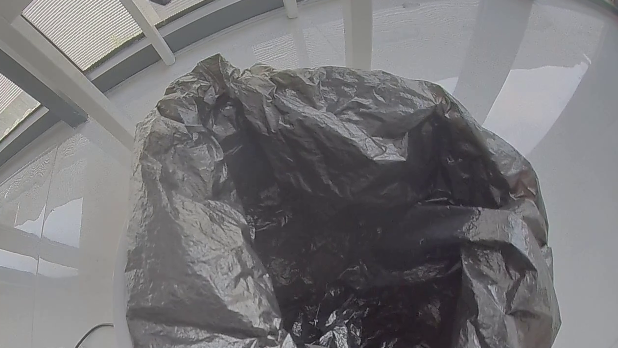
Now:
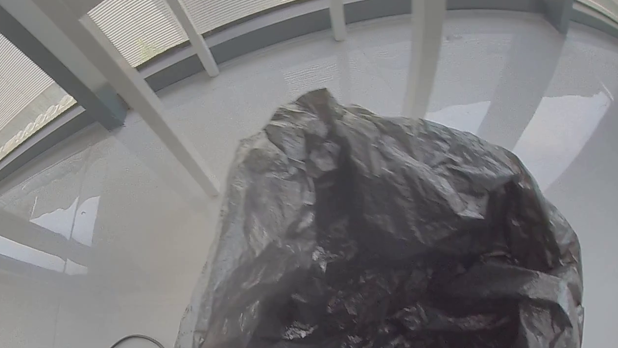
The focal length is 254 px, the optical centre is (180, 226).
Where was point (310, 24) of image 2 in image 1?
[262, 4]
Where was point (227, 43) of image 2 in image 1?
[181, 31]
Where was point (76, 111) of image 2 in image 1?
[40, 112]
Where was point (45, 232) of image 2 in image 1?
[19, 233]
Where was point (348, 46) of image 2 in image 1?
[301, 23]
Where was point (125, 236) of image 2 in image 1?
[91, 229]
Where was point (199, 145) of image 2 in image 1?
hidden
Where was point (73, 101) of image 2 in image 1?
[37, 102]
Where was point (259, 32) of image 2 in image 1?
[212, 17]
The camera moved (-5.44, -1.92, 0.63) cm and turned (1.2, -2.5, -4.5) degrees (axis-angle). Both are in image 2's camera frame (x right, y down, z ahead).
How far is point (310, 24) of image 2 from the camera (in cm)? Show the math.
Match in image 1: (262, 4)
Lens distortion: too large to triangulate
Estimated depth: about 48.0 cm
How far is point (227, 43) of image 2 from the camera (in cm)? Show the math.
Match in image 1: (181, 31)
Lens distortion: too large to triangulate
Estimated depth: about 56.0 cm
